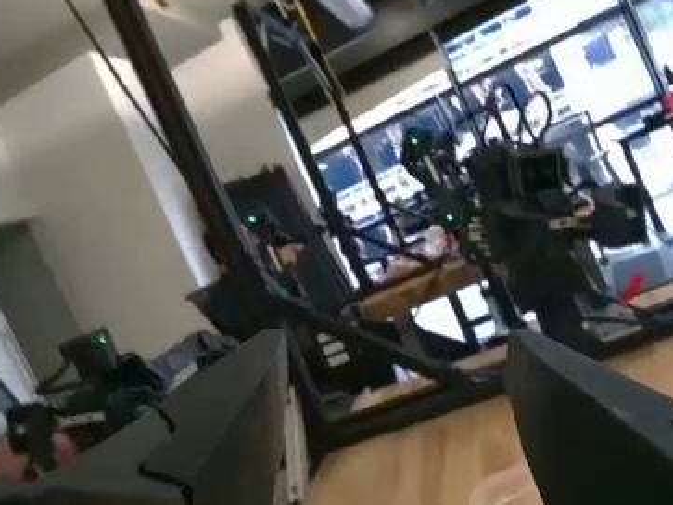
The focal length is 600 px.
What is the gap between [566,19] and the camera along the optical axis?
4.482 m

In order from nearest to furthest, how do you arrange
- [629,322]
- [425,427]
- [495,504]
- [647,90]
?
[495,504] → [629,322] → [425,427] → [647,90]

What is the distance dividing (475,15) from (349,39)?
0.999 metres

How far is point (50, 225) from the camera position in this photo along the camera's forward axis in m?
4.349

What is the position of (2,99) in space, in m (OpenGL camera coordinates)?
(-2.397, 1.100, -4.382)

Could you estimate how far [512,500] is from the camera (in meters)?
0.450

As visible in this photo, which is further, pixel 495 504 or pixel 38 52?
pixel 38 52

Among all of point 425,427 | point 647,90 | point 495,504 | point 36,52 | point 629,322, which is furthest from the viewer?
point 647,90

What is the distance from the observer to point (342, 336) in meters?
0.832

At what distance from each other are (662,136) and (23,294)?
4.704 metres

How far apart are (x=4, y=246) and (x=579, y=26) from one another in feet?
14.545

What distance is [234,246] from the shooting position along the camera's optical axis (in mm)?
814

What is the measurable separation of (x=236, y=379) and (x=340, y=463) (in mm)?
758

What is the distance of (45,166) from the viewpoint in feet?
14.246

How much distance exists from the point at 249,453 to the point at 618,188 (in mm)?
587

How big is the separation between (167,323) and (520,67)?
3.219 metres

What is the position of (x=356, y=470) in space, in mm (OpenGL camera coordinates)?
(26, -271, -751)

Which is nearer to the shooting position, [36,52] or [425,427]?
[425,427]

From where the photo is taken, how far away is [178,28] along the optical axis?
12.932ft

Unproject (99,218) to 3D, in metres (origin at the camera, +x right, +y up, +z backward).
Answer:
(-1.655, 0.240, -4.261)

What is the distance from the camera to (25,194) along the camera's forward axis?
438.5 cm

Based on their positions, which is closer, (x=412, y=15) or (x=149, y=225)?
(x=149, y=225)

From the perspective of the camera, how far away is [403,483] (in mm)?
656
